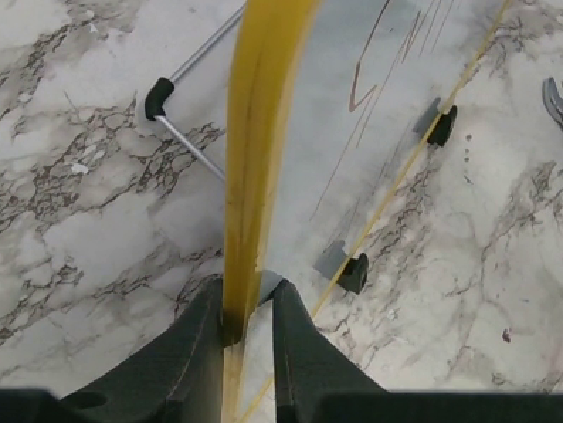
camera depth of the spot at pixel (19, 202)	28.4 centimeters
the spot at pixel (81, 215) / the spot at pixel (48, 222) distance	1.7 centimeters
camera depth of the spot at pixel (460, 97)	45.0 centimeters
camera range to the spot at pixel (48, 222)	28.8 centimeters
depth to the spot at pixel (183, 291)	31.0 centimeters
